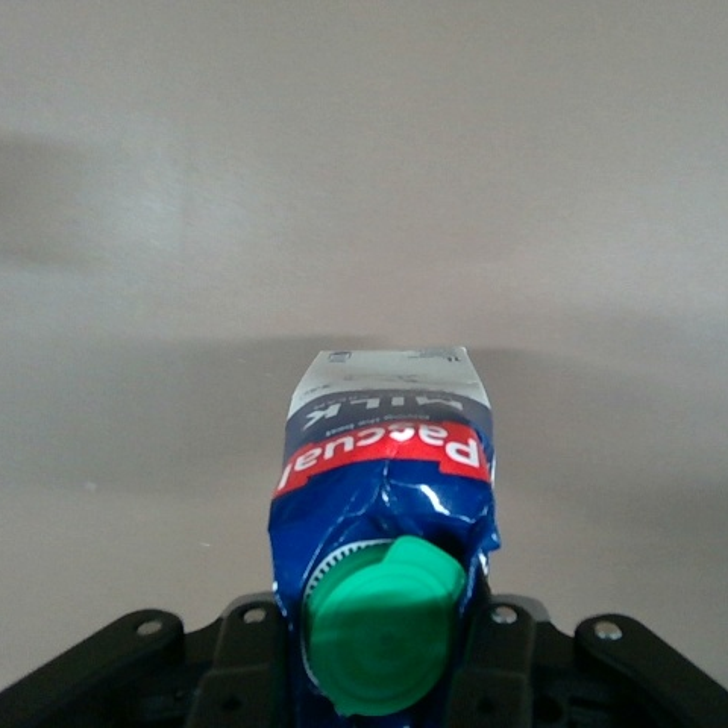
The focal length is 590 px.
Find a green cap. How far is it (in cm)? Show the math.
Pixel: (382, 618)
Edges: (307, 625), (455, 625)
Apparent span = 455 − 307 = 148 px
Real span ≈ 2.9 cm
Depth = focal length × real span / apparent span = 590 × 2.9 / 148 = 11.6 cm
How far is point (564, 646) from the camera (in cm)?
11.5
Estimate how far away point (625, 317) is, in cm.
39.3
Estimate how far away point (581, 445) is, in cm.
40.6
